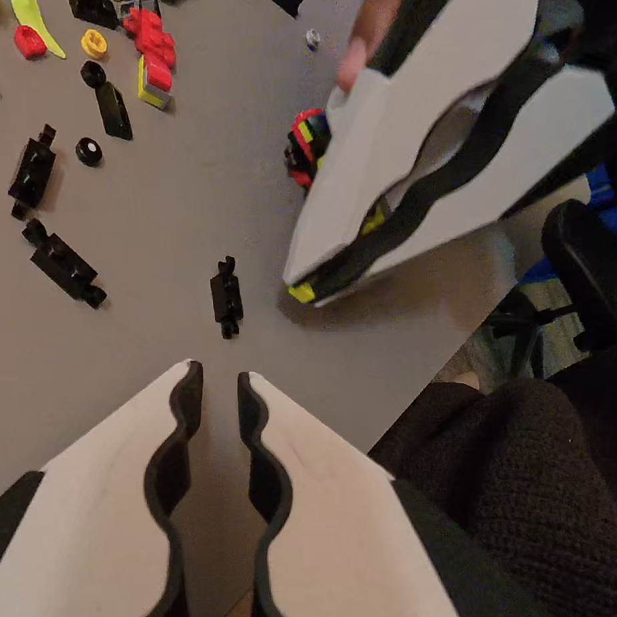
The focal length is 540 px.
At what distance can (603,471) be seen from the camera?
0.782 ft

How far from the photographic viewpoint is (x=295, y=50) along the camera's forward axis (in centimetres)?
29.6

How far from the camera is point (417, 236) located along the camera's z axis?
187 mm

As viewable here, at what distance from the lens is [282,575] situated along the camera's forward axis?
7.0 cm

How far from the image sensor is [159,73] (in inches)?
7.84

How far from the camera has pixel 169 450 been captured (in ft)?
0.315

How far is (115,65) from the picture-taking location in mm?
199

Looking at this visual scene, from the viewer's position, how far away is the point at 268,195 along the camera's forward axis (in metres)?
0.240

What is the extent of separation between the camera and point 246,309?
0.671ft
